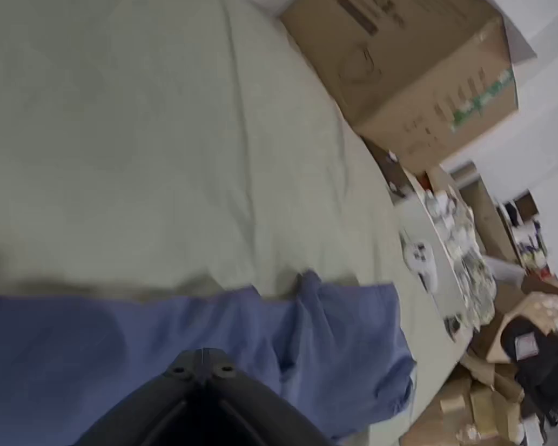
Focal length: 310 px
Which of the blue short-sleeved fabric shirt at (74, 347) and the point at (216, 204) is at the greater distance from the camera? the point at (216, 204)
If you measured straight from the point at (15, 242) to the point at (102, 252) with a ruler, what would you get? 0.056 m
